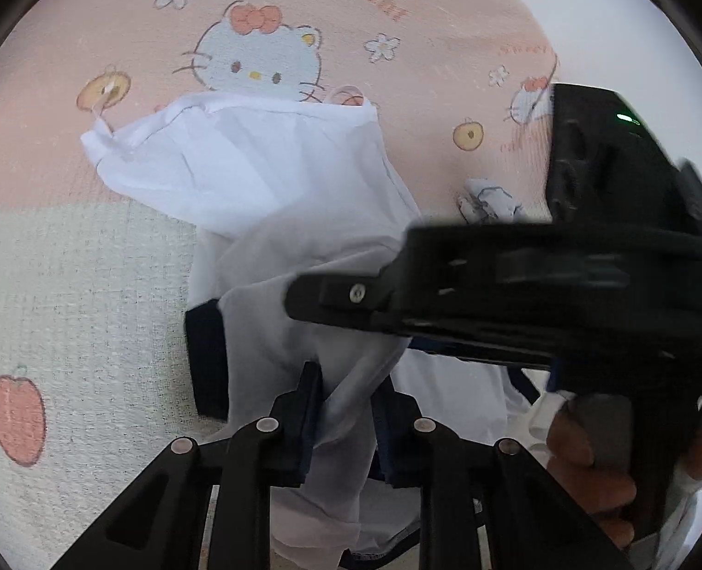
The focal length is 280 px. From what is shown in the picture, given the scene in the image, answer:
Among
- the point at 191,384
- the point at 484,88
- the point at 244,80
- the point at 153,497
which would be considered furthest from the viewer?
the point at 484,88

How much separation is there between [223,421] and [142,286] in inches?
3.88

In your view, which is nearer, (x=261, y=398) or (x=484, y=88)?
(x=261, y=398)

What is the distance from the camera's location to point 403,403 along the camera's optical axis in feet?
0.296

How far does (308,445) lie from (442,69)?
54.3cm

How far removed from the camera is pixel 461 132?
421mm

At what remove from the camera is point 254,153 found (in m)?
0.231

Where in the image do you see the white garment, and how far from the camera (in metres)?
(256, 175), 0.223 metres

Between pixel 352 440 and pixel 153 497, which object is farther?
pixel 352 440

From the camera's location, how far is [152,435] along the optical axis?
0.116 m

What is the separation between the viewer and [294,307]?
0.373 feet

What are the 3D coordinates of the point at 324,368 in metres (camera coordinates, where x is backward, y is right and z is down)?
(-0.114, -0.011, 0.034)

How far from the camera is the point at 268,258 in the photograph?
16.7cm

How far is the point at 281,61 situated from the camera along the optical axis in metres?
0.286

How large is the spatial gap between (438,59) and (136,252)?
1.697 feet

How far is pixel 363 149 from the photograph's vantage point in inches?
12.33

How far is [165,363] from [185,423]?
0.037 metres

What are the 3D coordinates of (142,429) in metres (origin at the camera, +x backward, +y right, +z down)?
(-0.114, -0.118, 0.082)

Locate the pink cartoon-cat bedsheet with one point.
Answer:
(395, 36)
